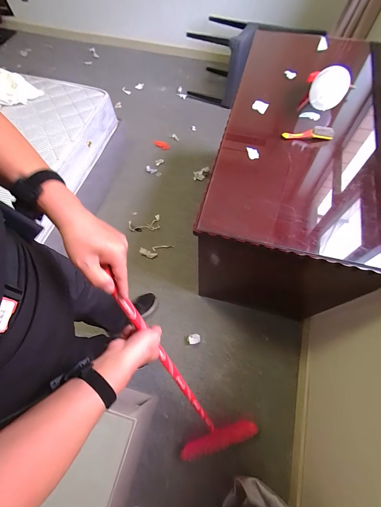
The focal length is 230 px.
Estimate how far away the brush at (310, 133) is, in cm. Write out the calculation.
Edge pixels: (282, 133), (334, 134)
Real span across the view ≈ 18.0 cm
Span in the image = √((334 − 282)² + (134 − 133)²) = 52 px
Distance = focal length × real span ÷ span in the image = 230 × 18.0 ÷ 52 = 79.6 cm
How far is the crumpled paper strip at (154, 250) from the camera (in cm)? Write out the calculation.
Edge pixels: (139, 251), (173, 247)
Real span across the view ≈ 22.1 cm
Span in the image = √((173 − 139)² + (251 − 247)²) = 34 px
Distance = focal length × real span ÷ span in the image = 230 × 22.1 ÷ 34 = 149.5 cm
